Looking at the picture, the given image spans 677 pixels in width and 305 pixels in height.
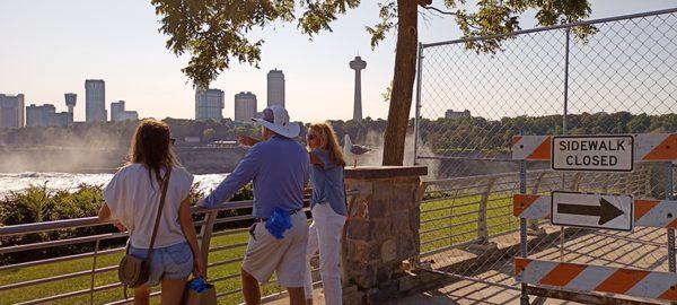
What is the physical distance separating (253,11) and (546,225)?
6.28m

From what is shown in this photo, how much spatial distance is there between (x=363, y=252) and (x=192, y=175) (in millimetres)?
2964

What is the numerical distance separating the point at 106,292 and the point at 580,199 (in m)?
6.12

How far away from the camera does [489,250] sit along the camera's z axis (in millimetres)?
8852

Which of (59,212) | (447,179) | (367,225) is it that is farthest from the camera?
(59,212)

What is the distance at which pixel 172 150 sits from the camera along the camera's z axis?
3879 millimetres

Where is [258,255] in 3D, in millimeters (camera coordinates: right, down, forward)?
(-556, 722, 4477)

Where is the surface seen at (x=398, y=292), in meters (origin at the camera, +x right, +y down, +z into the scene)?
(0.65, 1.49, 6.86)

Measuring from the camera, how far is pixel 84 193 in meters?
14.9

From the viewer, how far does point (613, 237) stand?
431 inches

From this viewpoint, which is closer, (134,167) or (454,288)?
(134,167)

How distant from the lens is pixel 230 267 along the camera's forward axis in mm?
10406

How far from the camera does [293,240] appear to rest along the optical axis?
448 centimetres

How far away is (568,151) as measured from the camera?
502 cm

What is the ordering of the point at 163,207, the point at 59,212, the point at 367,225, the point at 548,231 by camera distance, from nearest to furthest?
the point at 163,207, the point at 367,225, the point at 548,231, the point at 59,212

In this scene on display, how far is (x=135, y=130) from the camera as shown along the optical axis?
383 centimetres

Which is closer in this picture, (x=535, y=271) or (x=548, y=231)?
(x=535, y=271)

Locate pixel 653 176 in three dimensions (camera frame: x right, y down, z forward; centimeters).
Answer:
(549, 42, 1114)

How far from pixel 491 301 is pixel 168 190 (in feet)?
13.9

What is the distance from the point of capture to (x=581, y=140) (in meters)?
4.96

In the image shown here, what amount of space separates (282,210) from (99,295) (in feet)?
15.8

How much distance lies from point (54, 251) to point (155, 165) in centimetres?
873
